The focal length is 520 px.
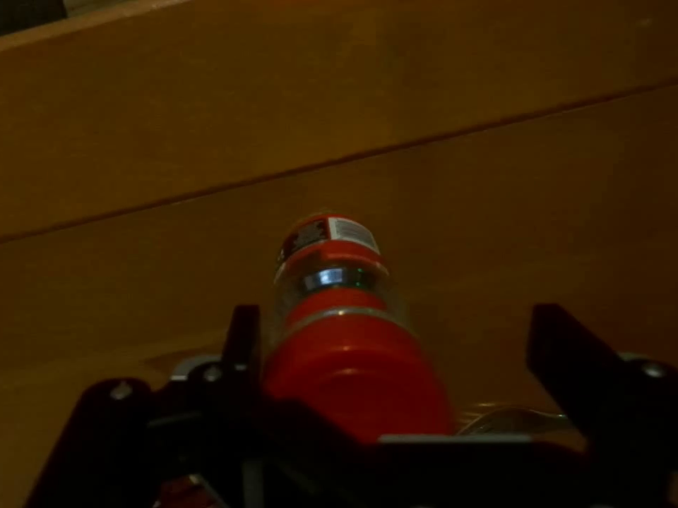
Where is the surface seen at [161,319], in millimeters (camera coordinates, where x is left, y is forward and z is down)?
(94, 268, 35)

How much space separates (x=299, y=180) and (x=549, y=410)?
7.57 inches

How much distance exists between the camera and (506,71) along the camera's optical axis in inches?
9.36

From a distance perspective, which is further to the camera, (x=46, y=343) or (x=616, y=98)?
(x=46, y=343)

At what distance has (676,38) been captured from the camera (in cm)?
23.8

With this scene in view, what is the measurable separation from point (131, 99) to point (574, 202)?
0.707 ft

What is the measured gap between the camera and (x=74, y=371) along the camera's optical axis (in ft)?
0.90

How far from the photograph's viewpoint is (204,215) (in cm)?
25.1

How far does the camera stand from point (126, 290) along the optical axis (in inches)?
10.29

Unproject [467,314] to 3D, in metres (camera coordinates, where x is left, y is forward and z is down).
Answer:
(-0.067, 0.278, 0.032)

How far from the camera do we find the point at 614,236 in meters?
0.27

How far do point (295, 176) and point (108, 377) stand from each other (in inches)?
6.04

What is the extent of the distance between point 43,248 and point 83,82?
86mm

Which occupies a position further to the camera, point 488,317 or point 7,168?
point 488,317

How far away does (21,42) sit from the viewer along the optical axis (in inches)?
8.65

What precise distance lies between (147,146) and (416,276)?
0.482 feet

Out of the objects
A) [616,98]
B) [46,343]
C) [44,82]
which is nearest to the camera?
[44,82]

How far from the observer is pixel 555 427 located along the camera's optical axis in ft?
1.00

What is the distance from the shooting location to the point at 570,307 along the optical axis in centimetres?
28.1

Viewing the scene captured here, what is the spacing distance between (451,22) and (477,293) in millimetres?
131

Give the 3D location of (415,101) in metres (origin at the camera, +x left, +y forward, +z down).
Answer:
(-0.034, 0.239, -0.069)

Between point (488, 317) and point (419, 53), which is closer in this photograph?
point (419, 53)

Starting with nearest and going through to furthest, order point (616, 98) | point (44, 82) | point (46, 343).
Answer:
point (44, 82)
point (616, 98)
point (46, 343)
